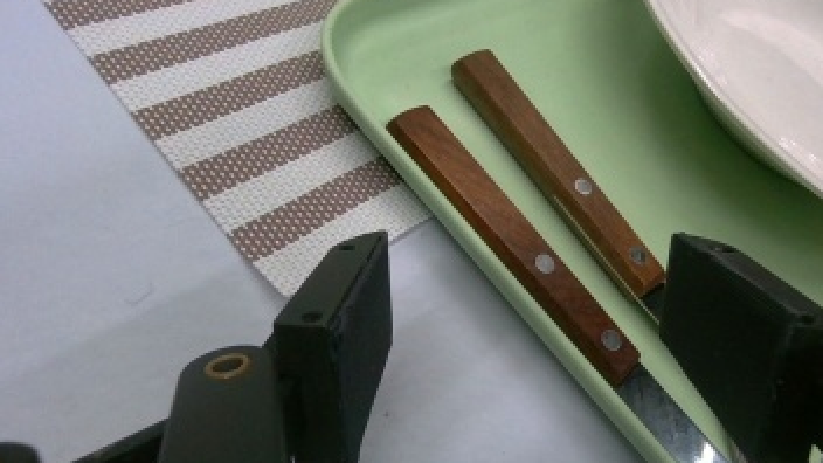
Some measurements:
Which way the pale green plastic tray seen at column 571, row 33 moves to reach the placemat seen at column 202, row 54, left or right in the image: left.
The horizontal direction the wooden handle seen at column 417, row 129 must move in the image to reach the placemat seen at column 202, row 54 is left.
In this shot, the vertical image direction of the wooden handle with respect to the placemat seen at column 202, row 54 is down.
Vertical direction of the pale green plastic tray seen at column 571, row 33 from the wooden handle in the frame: up
